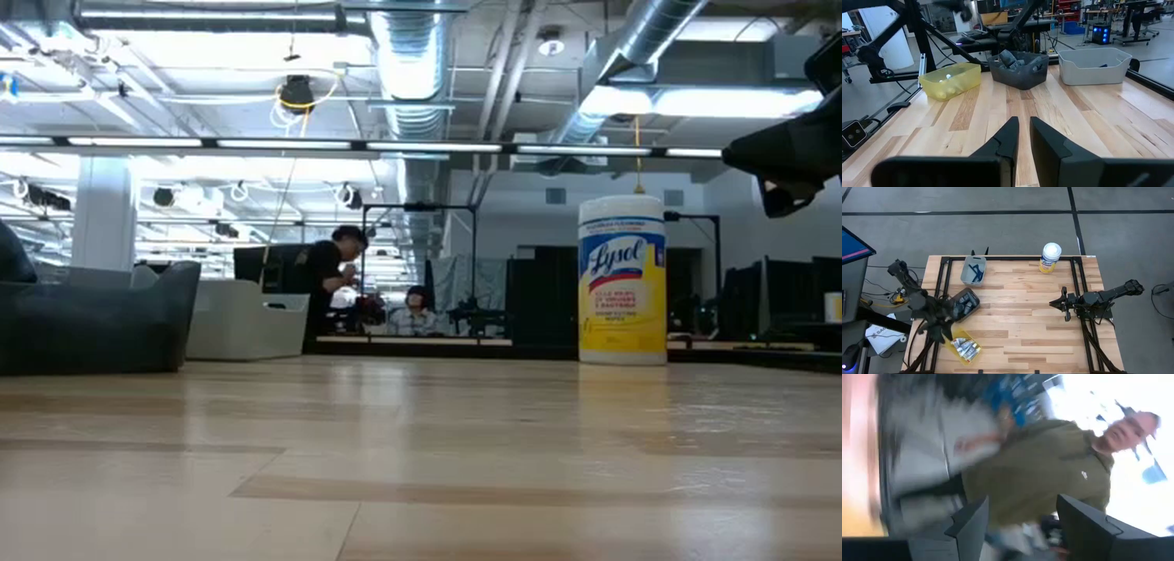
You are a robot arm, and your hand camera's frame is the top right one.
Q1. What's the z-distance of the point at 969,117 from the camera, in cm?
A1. 42.6 cm

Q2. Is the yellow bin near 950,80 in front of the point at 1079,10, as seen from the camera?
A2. Yes

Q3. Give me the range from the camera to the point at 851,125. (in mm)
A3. 349 mm

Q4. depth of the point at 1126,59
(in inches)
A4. 18.9 in

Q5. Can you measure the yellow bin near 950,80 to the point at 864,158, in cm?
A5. 27.4 cm

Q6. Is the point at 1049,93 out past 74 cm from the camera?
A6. No

